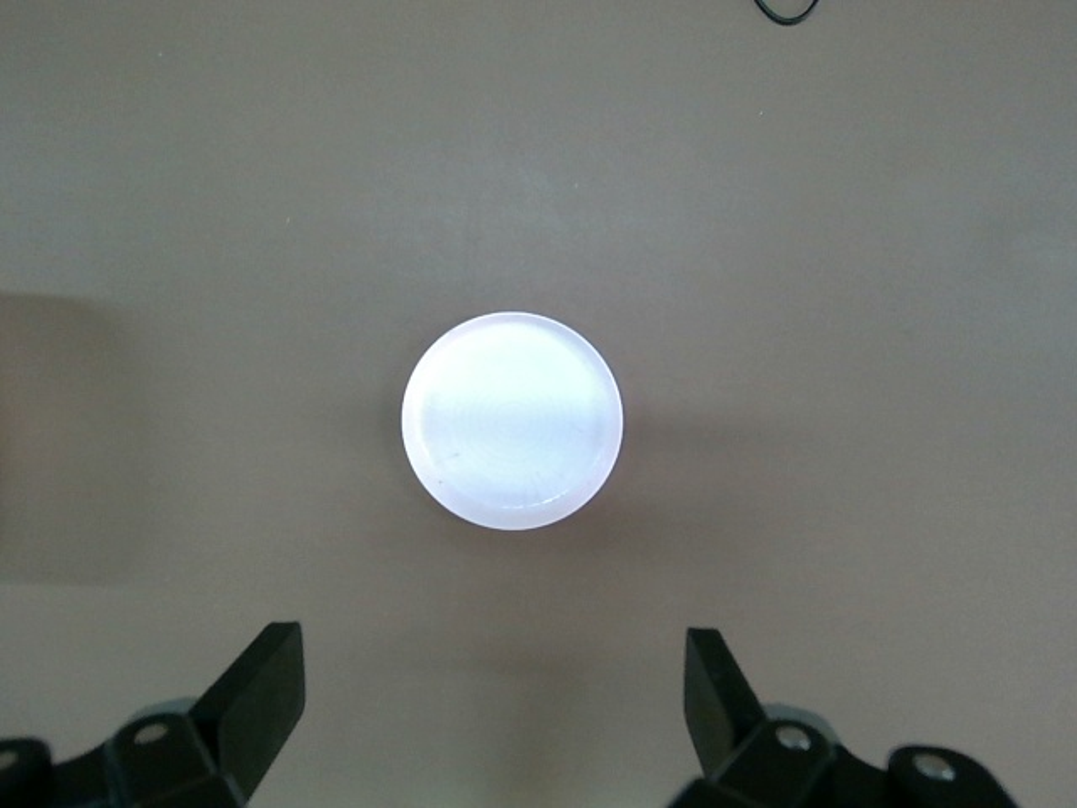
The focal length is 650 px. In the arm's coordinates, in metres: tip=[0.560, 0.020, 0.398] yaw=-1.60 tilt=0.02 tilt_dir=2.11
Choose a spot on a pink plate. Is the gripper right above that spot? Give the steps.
Pink plate: pixel (512, 421)
Where the gripper would land: (531, 419)
Gap right in the image: about -0.016 m
Gap up in the image: about -0.001 m
Image right, in the arm's axes = (cos(yaw), sin(yaw)) = (cos(-1.60), sin(-1.60)) = (-0.029, -1.000)
Image up, in the arm's axes = (-sin(yaw), cos(yaw)) = (1.000, -0.029)
Move = gap right * image right + gap up * image up = -0.016 * (-0.029, -1.000) + (-0.001) * (1.000, -0.029) = (-0.001, 0.016) m
Goal = tip + move = (0.560, 0.020) + (-0.001, 0.016) = (0.559, 0.036) m
Distance to move = sqrt((-0.001)^2 + 0.016^2) = 0.016 m
Lined up (within 0.02 m)? 0.016 < 0.02, so yes
